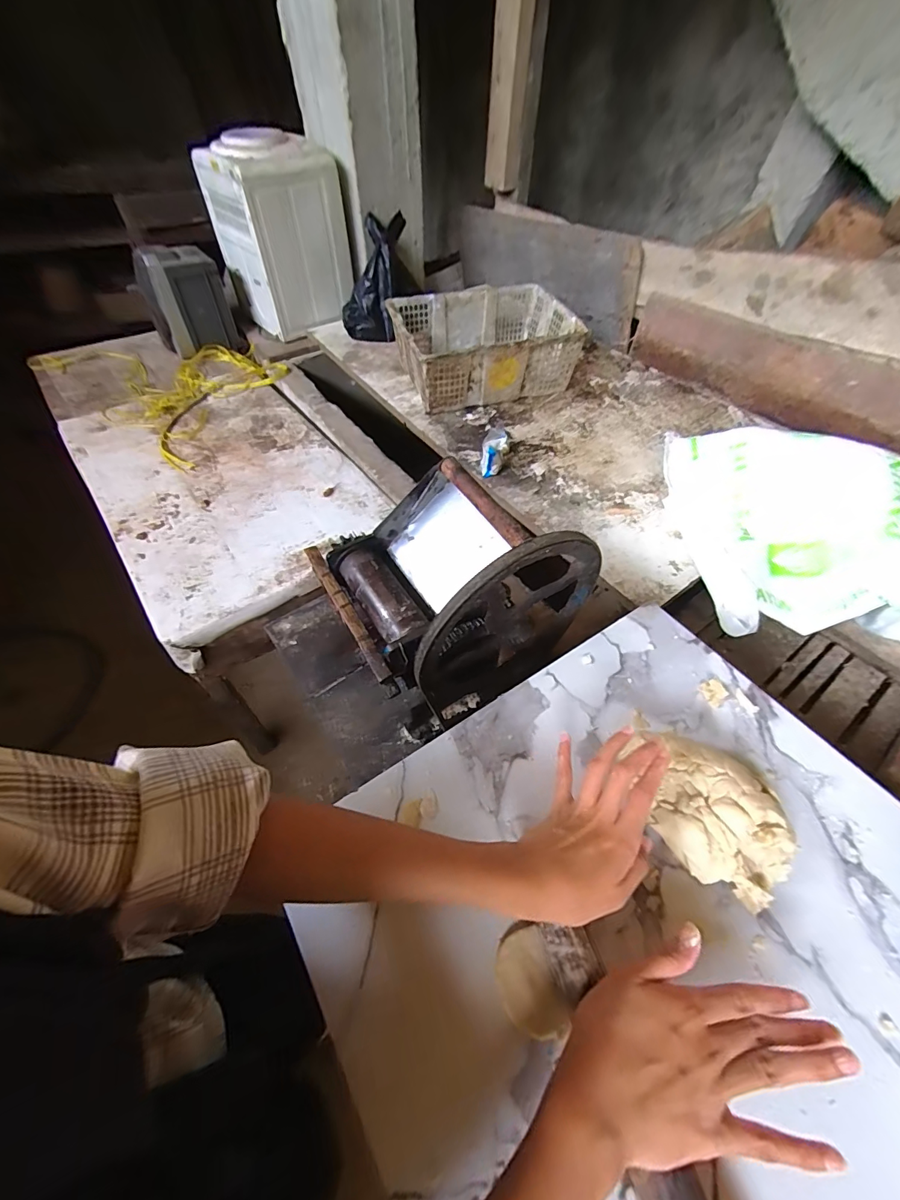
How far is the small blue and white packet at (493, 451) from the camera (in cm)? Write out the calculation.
Edges: (497, 424), (489, 478)
Physical span ≈ 12.9 cm
Span in pixels = √((497 − 489)² + (478 − 424)²) = 55 px
Focal length ≈ 440 px
Distance from the camera = focal length × physical span ÷ span in pixels = 440 × 12.9 ÷ 55 = 103.2 cm
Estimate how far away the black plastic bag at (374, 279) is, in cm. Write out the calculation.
Edges: (373, 214), (358, 340)
Physical span ≈ 39.6 cm
Span in pixels = √((373 − 358)² + (340 − 214)²) = 127 px
Distance from the camera = focal length × physical span ÷ span in pixels = 440 × 39.6 ÷ 127 = 137.2 cm
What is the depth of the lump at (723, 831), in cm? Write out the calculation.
Edges: (629, 746), (794, 858)
Physical span ≈ 16.8 cm
Span in pixels = √((794 − 629)² + (858 − 746)²) = 199 px
Distance from the camera = focal length × physical span ÷ span in pixels = 440 × 16.8 ÷ 199 = 37.1 cm
